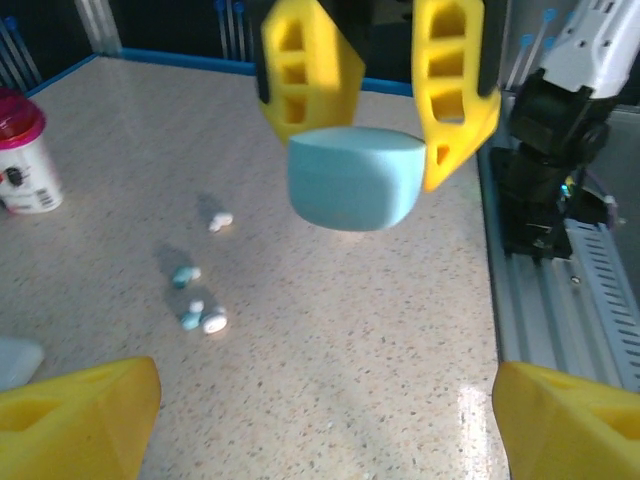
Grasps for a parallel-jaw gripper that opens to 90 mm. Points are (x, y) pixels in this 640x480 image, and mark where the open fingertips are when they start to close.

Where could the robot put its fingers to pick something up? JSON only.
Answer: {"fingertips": [[201, 234], [239, 214]]}

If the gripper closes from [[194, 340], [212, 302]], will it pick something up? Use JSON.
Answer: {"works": true}

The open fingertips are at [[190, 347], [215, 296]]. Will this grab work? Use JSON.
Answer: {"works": true}

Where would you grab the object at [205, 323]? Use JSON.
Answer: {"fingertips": [[201, 352], [211, 293]]}

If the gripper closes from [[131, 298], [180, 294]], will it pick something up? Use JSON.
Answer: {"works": false, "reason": "misses"}

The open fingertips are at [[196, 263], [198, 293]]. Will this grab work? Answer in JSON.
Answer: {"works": false, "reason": "slips"}

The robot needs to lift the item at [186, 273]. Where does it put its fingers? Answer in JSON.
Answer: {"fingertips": [[187, 264], [187, 295]]}

